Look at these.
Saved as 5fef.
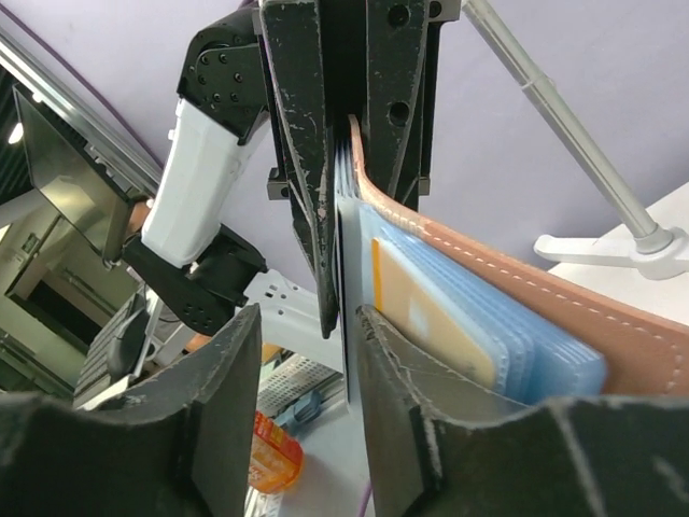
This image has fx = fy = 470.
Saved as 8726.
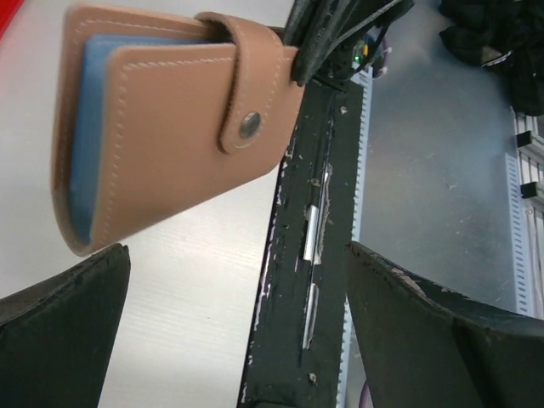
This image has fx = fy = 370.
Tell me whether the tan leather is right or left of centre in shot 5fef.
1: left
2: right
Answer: 2: right
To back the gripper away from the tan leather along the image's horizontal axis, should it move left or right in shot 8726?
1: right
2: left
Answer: 1: right
